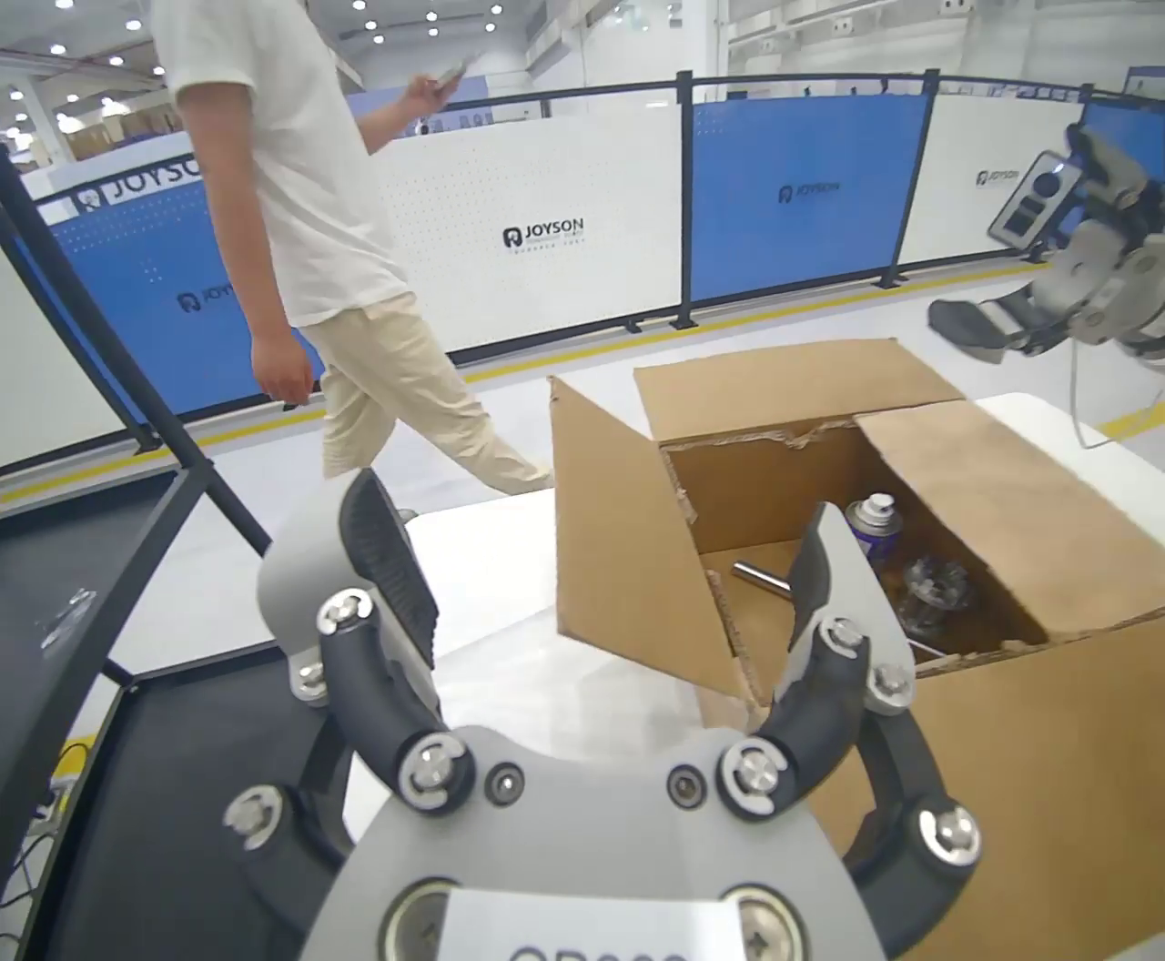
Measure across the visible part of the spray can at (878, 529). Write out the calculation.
True span ≈ 5.1 cm
Endpoints: (865, 498), (889, 553)
Span in the image = sqrt((889 - 865)^2 + (553 - 498)^2) = 60 px
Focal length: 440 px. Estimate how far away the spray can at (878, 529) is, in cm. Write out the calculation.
Depth = focal length * true span / span in the image = 440 * 5.1 / 60 = 37.4 cm
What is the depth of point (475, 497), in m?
1.510
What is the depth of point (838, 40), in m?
3.059
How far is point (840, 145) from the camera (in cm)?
208.9
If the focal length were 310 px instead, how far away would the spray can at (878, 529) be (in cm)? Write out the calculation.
Depth = focal length * true span / span in the image = 310 * 5.1 / 60 = 26.4 cm
